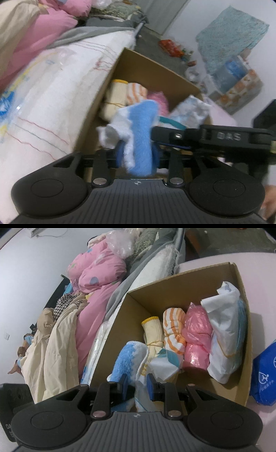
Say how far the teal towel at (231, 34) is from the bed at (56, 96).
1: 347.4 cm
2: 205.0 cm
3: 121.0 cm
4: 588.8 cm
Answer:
2: 205.0 cm
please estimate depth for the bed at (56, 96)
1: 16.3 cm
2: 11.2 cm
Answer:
1: 16.3 cm
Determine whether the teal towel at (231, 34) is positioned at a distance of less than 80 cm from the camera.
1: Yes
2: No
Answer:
2: No
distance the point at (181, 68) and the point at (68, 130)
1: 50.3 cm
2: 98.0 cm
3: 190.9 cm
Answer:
3: 190.9 cm
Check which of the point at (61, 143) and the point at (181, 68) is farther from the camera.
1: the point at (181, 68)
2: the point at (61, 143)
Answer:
1: the point at (181, 68)
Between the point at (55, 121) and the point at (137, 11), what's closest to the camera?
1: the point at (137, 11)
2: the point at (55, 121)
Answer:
2: the point at (55, 121)
